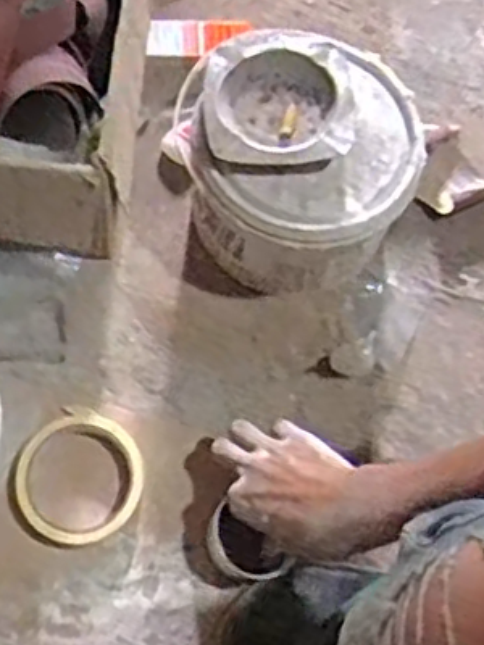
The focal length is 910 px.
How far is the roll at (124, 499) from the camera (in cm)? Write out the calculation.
Opposite edges: (76, 408), (76, 548)
Physical size ≈ 10.6 cm
Size in pixels = 548 − 408 = 140 px
Depth = focal length × physical size / size in pixels = 910 × 10.6 / 140 = 68.9 cm
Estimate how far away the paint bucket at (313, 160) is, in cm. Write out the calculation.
Opposite edges: (162, 142), (432, 142)
Physical size ≈ 22.6 cm
Size in pixels = 432 − 162 = 270 px
Depth = focal length × physical size / size in pixels = 910 × 22.6 / 270 = 76.2 cm
